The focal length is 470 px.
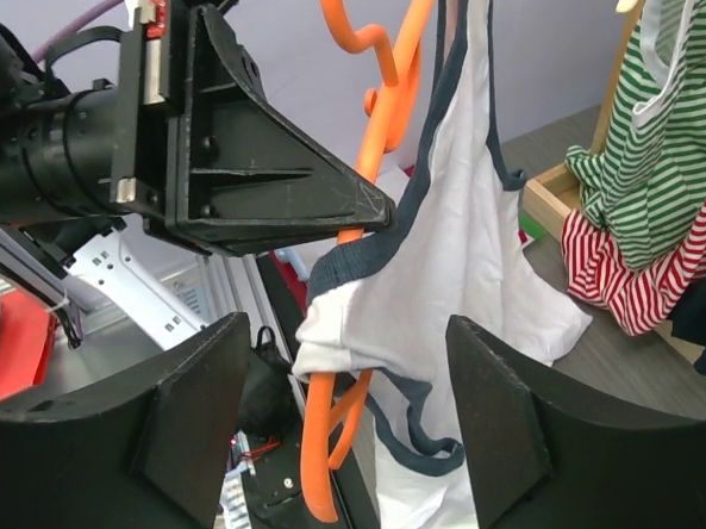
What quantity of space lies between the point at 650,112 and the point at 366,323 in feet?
0.933

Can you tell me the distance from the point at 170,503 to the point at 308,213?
12.0 centimetres

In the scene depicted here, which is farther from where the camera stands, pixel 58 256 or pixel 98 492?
pixel 58 256

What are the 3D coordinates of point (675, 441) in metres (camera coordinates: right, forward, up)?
(0.031, 0.045, -0.017)

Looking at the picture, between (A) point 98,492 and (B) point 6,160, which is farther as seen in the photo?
(B) point 6,160

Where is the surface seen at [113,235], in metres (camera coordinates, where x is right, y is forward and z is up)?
(-0.243, 0.472, 0.030)

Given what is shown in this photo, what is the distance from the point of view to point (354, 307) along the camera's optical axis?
178 mm

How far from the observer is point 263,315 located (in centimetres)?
67.5

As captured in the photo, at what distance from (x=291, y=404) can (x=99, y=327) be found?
36.4 cm

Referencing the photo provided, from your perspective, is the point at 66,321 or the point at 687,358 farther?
the point at 66,321

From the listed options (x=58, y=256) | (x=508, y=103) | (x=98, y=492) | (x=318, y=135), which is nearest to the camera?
(x=98, y=492)

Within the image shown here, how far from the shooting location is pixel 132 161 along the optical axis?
173 millimetres

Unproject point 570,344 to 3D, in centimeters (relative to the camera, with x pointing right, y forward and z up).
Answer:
(25.1, 53.3, -9.3)

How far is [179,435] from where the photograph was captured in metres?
0.089

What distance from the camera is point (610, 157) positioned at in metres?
0.419

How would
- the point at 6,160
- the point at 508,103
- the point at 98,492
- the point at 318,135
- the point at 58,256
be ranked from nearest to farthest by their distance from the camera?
the point at 98,492
the point at 6,160
the point at 58,256
the point at 318,135
the point at 508,103

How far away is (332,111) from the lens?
666mm

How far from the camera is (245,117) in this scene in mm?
195

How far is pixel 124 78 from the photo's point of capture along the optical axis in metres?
0.181

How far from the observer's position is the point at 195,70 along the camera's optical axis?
0.623ft

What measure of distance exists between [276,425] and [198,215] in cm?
40.5

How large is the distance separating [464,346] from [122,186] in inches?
5.24

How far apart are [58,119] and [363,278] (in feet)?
0.482
